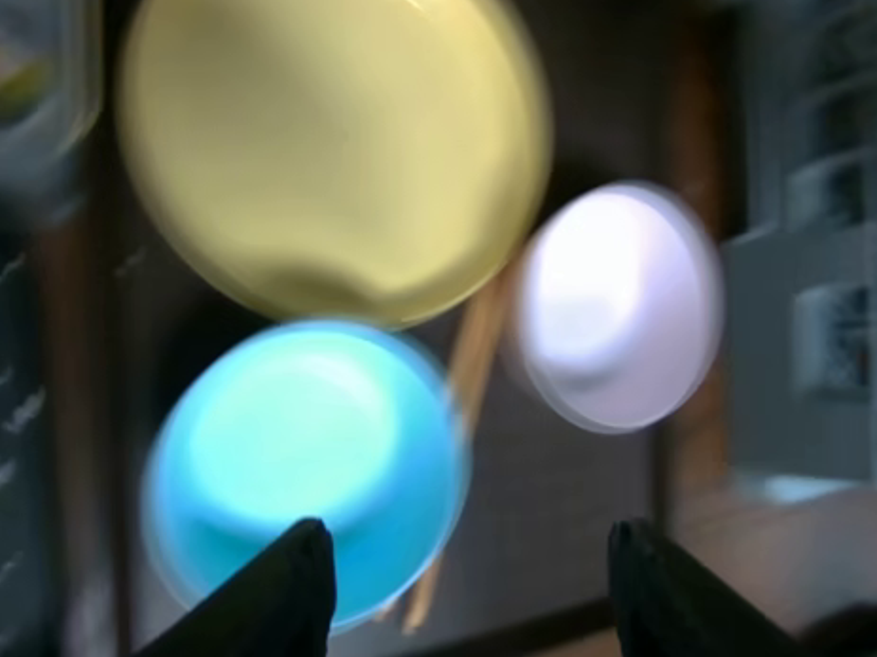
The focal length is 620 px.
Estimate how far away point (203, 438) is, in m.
0.26
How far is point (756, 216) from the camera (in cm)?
37.5
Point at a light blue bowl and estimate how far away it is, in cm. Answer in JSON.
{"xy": [313, 432], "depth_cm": 28.0}
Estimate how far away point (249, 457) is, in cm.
26.7
